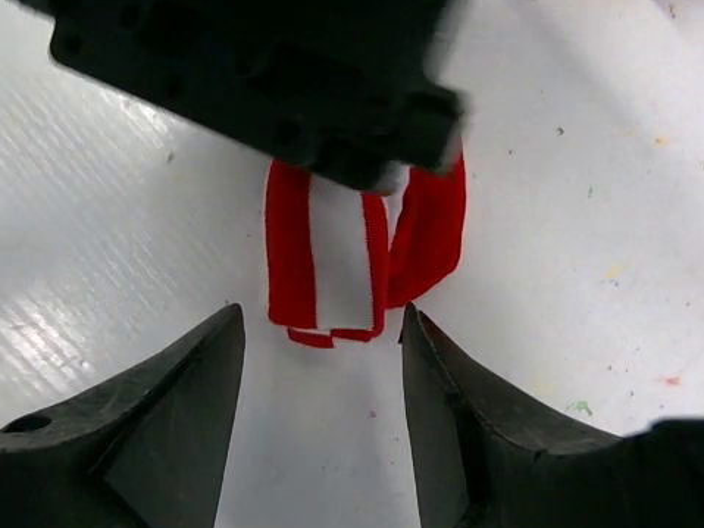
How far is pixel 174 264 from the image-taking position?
18.3cm

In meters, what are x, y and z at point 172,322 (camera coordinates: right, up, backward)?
(-0.057, -0.019, -0.181)

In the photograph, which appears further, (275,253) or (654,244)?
(654,244)

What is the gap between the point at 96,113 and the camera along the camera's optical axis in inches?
7.12

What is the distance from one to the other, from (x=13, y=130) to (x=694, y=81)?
25.2 centimetres

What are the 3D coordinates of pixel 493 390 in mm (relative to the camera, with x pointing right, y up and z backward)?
(22, -20, -92)

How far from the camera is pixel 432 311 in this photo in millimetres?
200

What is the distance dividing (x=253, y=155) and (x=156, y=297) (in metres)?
0.056

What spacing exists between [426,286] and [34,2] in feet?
0.460

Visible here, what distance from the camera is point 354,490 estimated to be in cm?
19.0

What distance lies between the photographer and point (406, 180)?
20.0 centimetres

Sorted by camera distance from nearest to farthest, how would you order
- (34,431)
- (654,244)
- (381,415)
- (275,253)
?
(34,431), (275,253), (381,415), (654,244)

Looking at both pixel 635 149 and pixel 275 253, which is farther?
pixel 635 149

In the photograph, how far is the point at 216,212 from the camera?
187 mm

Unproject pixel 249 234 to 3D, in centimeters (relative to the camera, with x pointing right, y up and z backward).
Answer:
(-3.4, 1.0, -18.8)

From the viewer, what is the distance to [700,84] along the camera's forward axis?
0.762 ft

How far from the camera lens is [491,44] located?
0.698ft

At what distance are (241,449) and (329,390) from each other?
33 mm

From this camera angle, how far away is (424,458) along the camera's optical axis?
0.355 feet

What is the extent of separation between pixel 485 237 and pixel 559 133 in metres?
0.051

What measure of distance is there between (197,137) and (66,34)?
0.324 feet

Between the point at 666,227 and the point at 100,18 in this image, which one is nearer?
the point at 100,18

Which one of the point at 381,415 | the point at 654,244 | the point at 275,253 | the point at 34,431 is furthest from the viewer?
the point at 654,244
